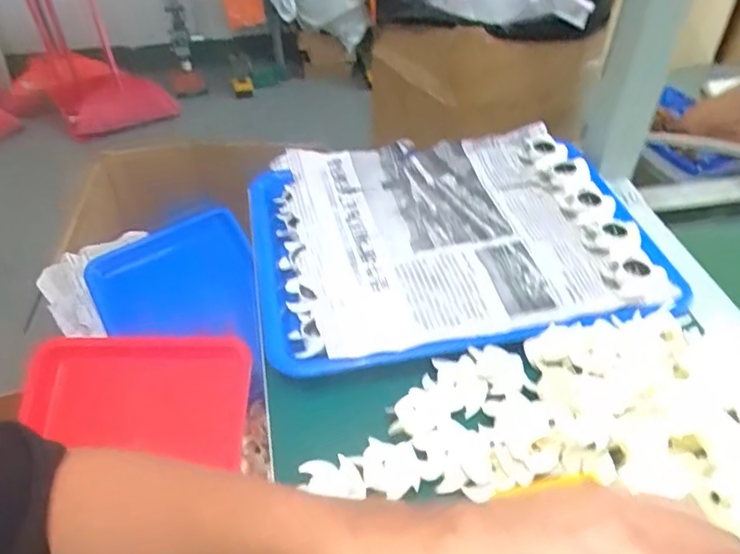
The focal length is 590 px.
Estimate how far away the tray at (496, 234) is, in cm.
51.6
